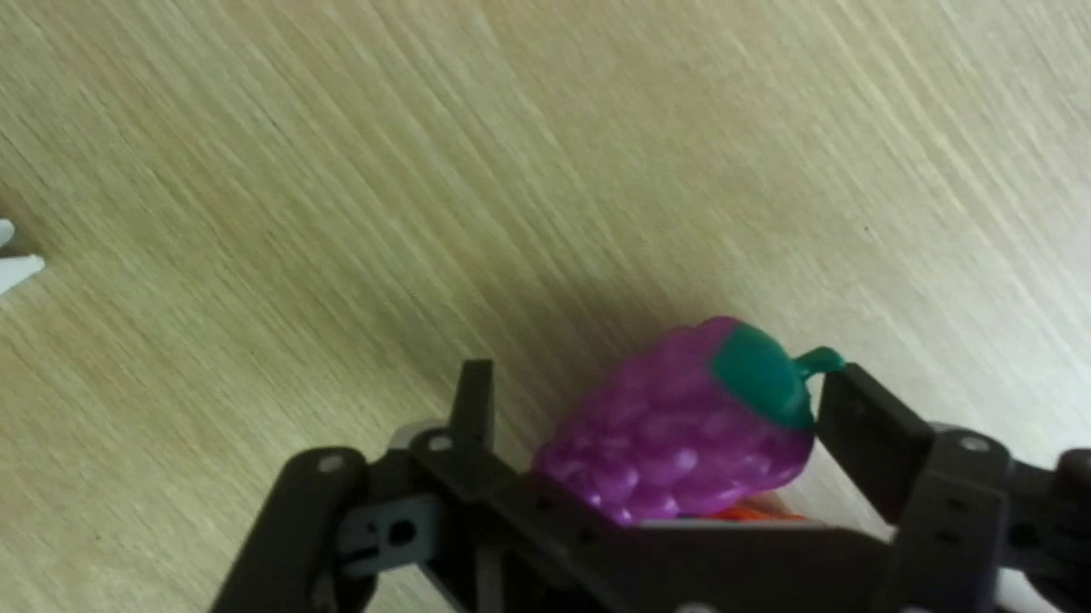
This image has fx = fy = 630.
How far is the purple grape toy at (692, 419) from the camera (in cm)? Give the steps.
Physical span: about 4.1 cm
Edge pixels: (633, 357), (763, 492)
Span in pixels = sqrt((763 - 633)^2 + (492 - 357)^2) = 187 px
Distance from the camera = focal length * physical span / span in pixels = 630 * 4.1 / 187 = 13.8 cm
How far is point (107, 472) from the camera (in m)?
0.17
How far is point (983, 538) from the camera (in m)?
0.09
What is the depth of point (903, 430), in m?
0.13
